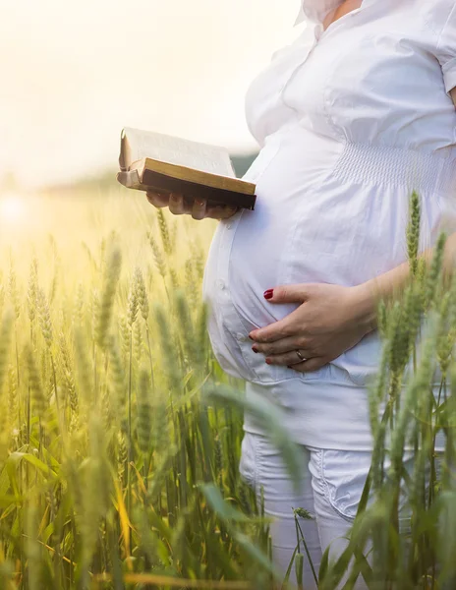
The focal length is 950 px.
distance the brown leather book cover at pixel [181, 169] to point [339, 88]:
23 cm
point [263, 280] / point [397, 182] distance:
22 cm
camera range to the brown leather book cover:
122 cm
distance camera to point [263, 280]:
130 cm
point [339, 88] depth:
125 cm
